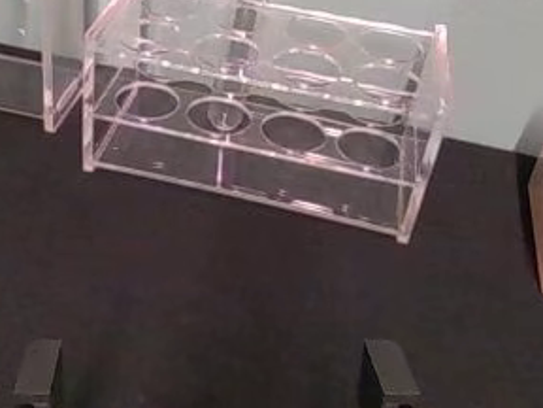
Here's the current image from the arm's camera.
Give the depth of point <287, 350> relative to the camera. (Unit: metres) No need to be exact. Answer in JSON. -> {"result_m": 0.29}
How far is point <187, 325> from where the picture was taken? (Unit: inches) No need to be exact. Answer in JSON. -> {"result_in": 11}
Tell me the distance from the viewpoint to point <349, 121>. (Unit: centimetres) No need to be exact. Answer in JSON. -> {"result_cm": 38}
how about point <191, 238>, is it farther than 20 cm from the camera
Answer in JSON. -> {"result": true}
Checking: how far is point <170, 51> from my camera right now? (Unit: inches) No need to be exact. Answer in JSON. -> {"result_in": 15}
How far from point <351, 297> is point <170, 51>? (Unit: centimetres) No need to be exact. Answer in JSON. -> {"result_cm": 16}
